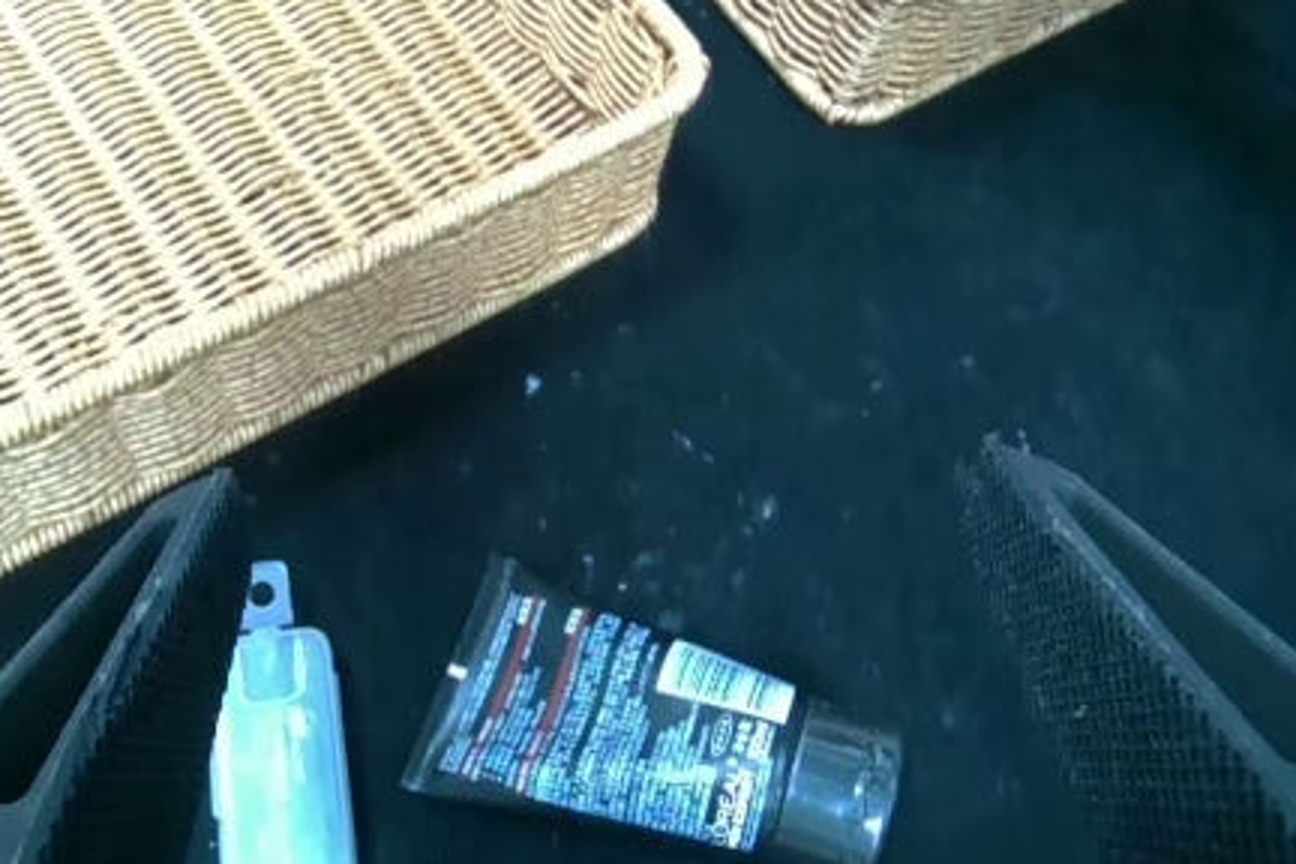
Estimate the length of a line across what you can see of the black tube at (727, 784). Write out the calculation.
Physical size ≈ 12.8 cm
Edge pixels: (447, 669), (880, 847)
Size in pixels = √((880 - 447)² + (847 - 669)²) = 468 px
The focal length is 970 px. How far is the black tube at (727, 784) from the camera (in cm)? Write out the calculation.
Distance = focal length · physical size / size in pixels = 970 · 12.8 / 468 = 26.5 cm
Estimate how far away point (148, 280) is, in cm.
32.6
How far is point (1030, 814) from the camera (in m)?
0.296
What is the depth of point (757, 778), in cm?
24.9
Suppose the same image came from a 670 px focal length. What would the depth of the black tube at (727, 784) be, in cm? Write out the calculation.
Distance = focal length · physical size / size in pixels = 670 · 12.8 / 468 = 18.3 cm
